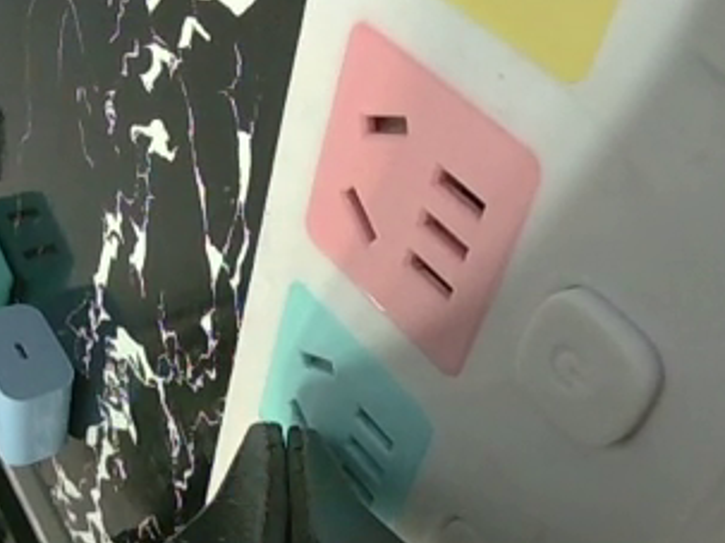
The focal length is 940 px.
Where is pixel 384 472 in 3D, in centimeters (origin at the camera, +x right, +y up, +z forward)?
(0.3, -2.9, 13.4)

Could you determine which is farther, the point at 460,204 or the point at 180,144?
the point at 180,144

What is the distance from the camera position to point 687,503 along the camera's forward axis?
0.311 feet

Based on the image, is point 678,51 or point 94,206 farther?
point 94,206

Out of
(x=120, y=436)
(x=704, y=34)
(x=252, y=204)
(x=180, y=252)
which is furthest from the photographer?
(x=120, y=436)

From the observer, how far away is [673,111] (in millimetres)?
85

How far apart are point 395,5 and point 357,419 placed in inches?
2.30

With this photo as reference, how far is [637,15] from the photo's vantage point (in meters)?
0.086

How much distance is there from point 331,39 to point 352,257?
0.029m

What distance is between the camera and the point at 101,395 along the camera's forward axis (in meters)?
0.312

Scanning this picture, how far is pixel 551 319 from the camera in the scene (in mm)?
101

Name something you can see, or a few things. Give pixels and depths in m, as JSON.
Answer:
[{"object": "cyan outlet", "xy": [352, 407], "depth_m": 0.136}]

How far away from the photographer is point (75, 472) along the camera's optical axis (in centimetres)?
35.9

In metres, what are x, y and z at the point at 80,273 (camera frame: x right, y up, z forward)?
(-0.092, -0.001, 0.299)

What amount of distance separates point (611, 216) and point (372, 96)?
0.036 meters

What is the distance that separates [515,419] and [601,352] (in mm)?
17

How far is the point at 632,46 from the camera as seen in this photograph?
8.7cm

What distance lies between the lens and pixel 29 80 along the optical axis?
0.289 m
